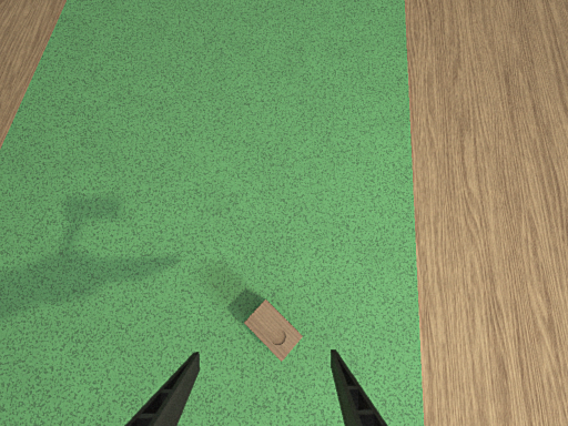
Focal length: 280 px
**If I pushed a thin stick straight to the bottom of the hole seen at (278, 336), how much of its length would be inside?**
0.4 centimetres

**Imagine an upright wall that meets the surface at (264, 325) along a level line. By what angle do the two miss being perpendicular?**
0°

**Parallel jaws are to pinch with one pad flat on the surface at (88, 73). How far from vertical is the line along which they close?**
0°

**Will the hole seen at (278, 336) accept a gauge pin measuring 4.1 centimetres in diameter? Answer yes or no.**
no

